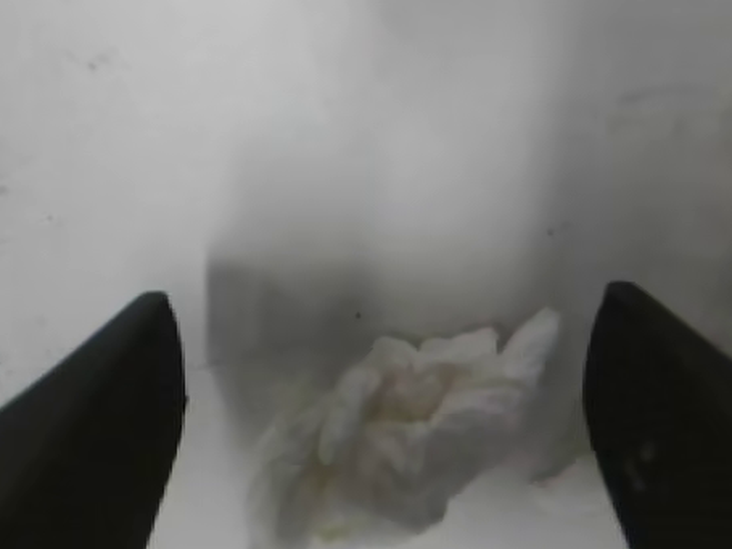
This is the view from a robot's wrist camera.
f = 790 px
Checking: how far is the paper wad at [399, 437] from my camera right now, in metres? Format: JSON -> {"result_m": 0.127}
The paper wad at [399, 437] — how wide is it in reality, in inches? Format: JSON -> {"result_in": 1.9}
